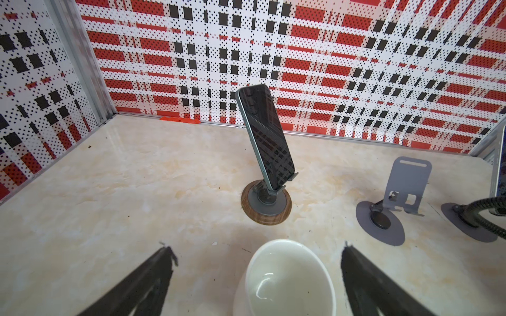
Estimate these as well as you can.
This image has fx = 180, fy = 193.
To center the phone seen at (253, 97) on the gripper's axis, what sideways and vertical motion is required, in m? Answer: left 0.002, up 0.044
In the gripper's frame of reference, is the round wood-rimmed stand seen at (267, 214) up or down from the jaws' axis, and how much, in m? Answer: down 0.129
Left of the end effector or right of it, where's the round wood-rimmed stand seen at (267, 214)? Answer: right
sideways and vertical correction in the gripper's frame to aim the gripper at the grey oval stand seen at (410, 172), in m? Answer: right 0.243, down 0.059
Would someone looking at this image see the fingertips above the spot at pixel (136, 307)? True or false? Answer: true
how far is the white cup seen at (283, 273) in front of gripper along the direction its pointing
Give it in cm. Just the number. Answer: 6.4
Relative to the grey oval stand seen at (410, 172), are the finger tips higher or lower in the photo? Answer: lower
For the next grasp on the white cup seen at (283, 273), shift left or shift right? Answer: right
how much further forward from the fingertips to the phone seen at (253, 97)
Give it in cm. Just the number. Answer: 20.1
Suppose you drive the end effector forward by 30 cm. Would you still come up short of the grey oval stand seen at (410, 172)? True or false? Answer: false
